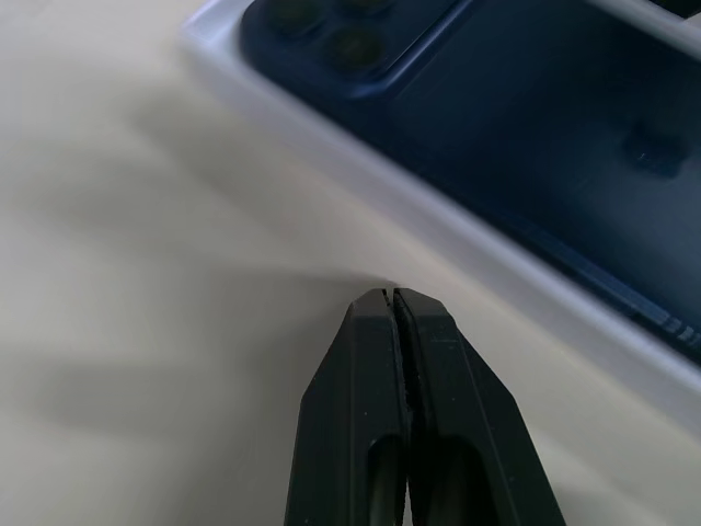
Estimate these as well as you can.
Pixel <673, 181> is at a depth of 0.098 metres.
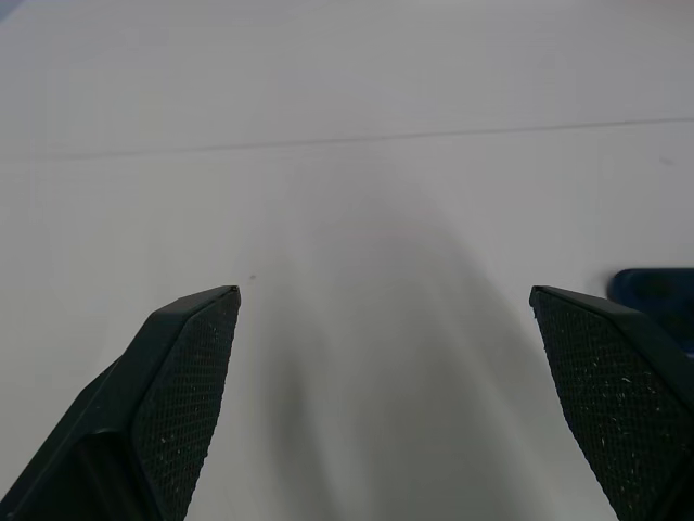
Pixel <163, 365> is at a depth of 0.064 metres.
